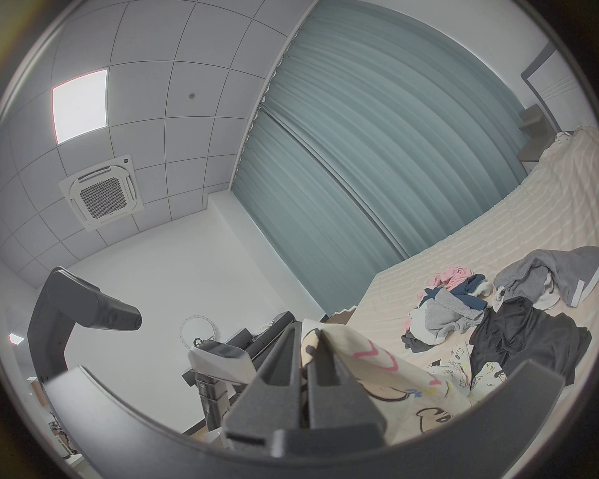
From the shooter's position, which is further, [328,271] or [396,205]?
[328,271]

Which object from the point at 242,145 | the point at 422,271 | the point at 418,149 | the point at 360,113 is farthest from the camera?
the point at 242,145

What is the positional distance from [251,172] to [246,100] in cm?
105.4

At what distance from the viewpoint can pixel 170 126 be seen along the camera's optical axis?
124.2 centimetres

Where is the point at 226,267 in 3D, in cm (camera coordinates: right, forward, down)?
(-120.5, 251.4, 46.3)

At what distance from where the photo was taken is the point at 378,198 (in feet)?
4.56

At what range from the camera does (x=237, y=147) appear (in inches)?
87.54

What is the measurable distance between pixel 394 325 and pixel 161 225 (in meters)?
3.36

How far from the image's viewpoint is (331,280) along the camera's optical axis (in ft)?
7.12

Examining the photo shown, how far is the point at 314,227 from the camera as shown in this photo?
200.8 cm

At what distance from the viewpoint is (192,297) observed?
6.620ft

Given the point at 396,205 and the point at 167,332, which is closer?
the point at 396,205

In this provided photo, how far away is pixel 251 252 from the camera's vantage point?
8.103 ft

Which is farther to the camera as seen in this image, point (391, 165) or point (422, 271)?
point (391, 165)

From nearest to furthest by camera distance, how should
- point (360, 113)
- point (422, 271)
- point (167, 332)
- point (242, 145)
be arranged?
point (422, 271) → point (360, 113) → point (167, 332) → point (242, 145)

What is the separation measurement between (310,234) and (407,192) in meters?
1.23

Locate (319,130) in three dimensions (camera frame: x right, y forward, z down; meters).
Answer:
(0.209, 1.460, -1.118)

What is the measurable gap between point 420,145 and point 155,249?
3568mm

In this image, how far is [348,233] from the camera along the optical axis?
1739 mm

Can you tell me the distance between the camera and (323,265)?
2.16m

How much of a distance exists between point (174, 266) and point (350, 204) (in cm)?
263.6

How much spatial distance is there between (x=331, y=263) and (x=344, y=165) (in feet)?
3.89

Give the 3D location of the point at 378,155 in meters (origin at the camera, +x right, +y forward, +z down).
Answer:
(0.692, 1.239, -0.737)
